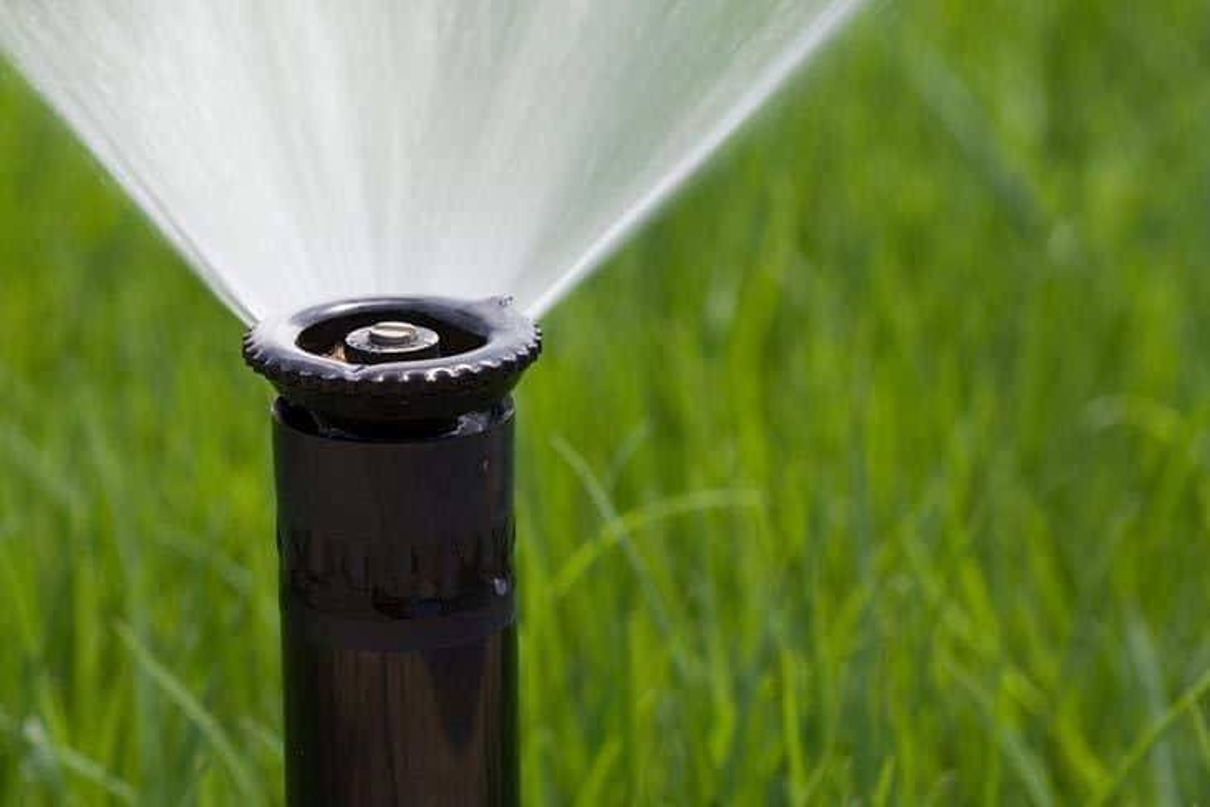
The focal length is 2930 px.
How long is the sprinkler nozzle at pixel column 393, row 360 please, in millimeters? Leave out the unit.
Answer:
22
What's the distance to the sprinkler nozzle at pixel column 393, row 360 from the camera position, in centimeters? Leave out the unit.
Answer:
22.1
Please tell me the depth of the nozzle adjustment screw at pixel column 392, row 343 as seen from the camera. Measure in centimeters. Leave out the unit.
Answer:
22.3
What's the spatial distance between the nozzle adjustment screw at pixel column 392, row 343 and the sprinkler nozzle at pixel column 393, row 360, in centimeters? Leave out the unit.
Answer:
0.2
